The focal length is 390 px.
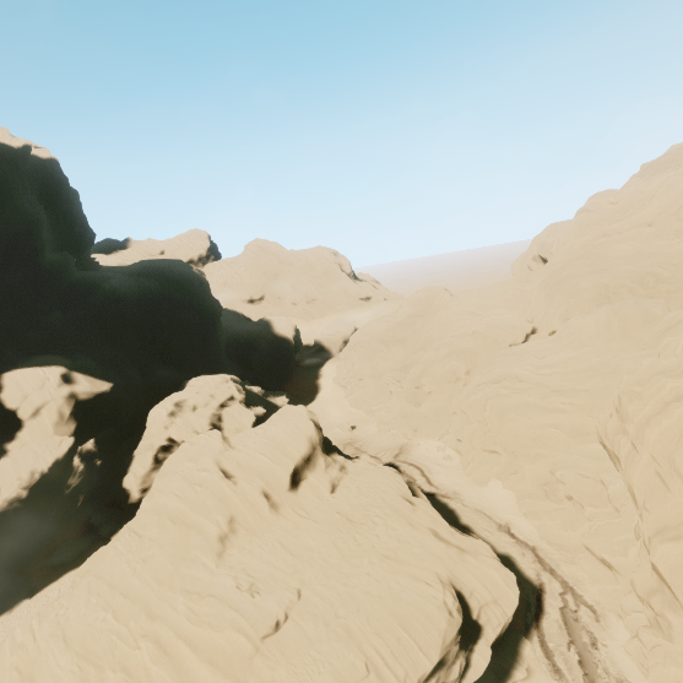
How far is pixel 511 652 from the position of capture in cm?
2271

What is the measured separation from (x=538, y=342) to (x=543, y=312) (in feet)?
21.7

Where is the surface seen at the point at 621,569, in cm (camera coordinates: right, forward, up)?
(1621, 2366, -1331)

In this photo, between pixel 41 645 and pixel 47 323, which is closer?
pixel 41 645

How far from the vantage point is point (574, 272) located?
43100mm

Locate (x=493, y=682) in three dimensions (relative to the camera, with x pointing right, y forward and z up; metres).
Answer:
(8.16, 21.62, -18.45)

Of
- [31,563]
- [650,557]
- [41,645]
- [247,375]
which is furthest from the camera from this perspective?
[247,375]

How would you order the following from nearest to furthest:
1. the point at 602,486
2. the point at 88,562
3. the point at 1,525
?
the point at 88,562
the point at 602,486
the point at 1,525

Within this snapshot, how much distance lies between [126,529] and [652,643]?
92.3 feet

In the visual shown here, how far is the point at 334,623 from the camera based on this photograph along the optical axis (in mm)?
18148

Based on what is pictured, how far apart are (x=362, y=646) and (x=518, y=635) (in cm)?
1180

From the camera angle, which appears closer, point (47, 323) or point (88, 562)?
point (88, 562)

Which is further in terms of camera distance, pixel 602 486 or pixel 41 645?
pixel 602 486

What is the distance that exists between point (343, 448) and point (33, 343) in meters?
38.5

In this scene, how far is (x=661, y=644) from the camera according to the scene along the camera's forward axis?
14.8m

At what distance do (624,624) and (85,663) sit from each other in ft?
91.7

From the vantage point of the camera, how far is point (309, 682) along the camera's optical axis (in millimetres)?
16162

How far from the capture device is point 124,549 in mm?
24113

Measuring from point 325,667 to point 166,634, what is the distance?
26.6 ft

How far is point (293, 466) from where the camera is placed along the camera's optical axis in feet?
93.1

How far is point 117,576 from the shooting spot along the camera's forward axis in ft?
73.8

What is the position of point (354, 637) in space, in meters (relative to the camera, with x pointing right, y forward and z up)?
(0.56, 17.72, -13.33)

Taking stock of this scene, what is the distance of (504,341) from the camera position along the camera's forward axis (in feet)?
141
